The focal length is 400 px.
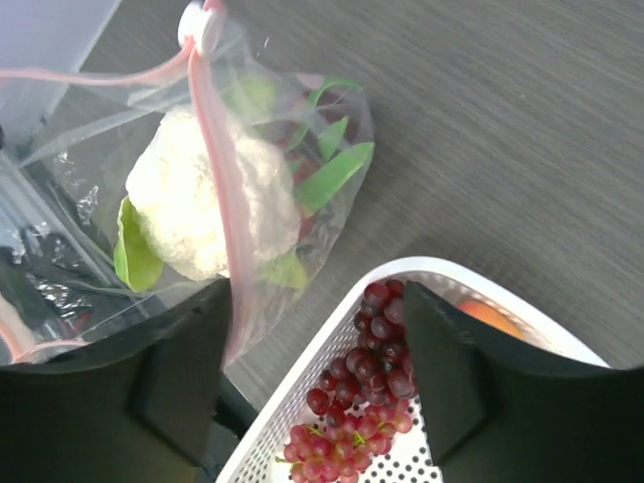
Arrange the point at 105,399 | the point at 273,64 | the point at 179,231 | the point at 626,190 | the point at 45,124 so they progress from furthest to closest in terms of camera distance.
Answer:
1. the point at 45,124
2. the point at 273,64
3. the point at 626,190
4. the point at 179,231
5. the point at 105,399

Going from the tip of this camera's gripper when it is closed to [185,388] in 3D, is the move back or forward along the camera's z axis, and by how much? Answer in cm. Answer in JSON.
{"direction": "back", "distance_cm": 5.3}

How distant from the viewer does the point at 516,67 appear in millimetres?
380

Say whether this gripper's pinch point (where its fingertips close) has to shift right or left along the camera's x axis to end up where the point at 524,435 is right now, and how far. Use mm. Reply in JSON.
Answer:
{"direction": "right", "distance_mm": 34}

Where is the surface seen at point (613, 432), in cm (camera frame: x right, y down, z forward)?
(3.4, 2.2, 4.5)

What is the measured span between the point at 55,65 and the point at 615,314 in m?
0.79

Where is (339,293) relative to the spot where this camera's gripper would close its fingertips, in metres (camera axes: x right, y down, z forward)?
(0.020, 0.039, 0.277)

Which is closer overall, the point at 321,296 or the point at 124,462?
the point at 124,462

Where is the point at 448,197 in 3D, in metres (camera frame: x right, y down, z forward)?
(0.125, -0.043, 0.395)

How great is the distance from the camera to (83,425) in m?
0.06

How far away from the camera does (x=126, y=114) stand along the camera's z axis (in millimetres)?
533

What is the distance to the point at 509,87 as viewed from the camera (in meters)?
0.38

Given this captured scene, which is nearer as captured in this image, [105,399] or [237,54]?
[105,399]

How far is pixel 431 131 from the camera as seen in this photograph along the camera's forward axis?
40.4 cm

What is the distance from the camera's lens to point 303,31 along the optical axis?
458 millimetres

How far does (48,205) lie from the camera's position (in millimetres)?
578

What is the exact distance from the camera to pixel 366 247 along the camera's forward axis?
1.376ft

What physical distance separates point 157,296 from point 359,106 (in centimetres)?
34.0

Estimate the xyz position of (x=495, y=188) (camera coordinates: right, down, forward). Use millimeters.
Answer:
(167, -51, 381)

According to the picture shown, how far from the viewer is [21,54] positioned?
57.5cm

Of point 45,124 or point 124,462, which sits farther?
point 45,124

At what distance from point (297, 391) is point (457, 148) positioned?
0.28 m

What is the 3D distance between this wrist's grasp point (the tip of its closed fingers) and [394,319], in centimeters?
17.3

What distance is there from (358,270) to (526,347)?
0.34m

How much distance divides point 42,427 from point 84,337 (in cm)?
56.8

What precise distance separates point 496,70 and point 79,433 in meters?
0.43

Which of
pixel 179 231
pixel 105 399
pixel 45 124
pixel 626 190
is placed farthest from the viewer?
pixel 45 124
